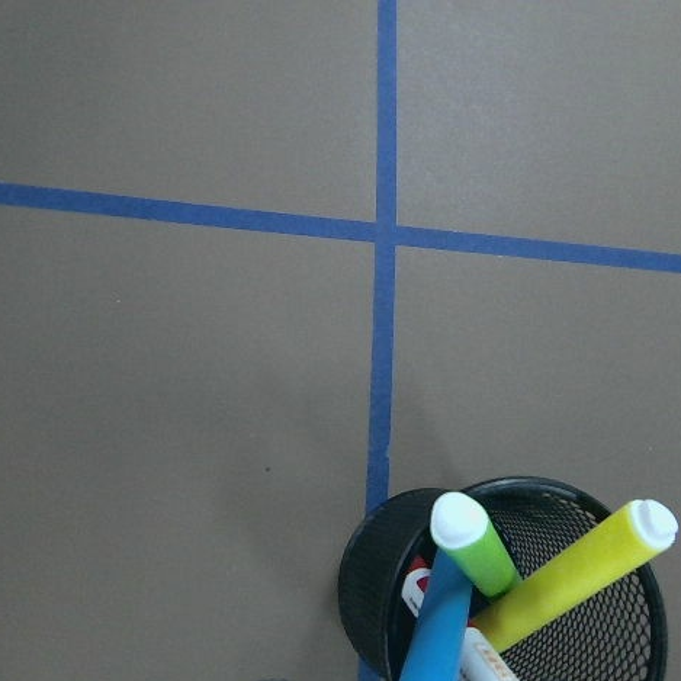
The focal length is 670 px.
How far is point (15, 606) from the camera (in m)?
0.262
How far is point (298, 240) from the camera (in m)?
0.313
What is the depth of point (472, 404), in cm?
31.3
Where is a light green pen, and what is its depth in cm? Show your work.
Pixel: (465, 536)
Edge pixels: (451, 556), (495, 532)
Size in the image = sqrt((495 - 451)^2 + (556 - 532)^2) = 50 px
Actual size: about 1.4 cm
Distance = focal length * actual size / size in the image = 670 * 1.4 / 50 = 18.8 cm
